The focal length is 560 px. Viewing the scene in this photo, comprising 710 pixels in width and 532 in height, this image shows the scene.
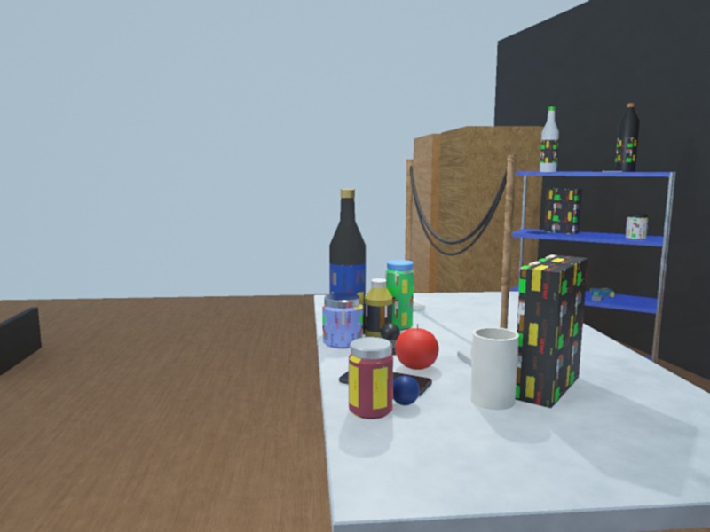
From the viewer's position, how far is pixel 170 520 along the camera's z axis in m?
2.012

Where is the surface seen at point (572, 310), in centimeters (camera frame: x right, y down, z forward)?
(33.2, 6.8, 85.8)

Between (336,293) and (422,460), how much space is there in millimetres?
499

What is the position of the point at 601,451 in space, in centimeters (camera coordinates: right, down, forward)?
(30.3, 22.8, 69.3)

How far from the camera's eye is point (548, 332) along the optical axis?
0.803 m

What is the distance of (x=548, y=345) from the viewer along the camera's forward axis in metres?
0.806

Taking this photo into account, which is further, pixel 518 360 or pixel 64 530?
pixel 64 530

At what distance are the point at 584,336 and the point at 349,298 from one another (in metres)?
0.500

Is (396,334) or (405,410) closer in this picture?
(405,410)

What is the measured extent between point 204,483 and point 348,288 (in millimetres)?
1502

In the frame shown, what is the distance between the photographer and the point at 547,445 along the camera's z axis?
708 millimetres

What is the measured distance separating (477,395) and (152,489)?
1823 mm

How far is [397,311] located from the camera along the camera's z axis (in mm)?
1194

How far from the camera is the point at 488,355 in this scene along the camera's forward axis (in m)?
0.802

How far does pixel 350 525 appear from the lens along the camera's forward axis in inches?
21.84

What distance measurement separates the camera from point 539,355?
0.816m

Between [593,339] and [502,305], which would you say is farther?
[593,339]
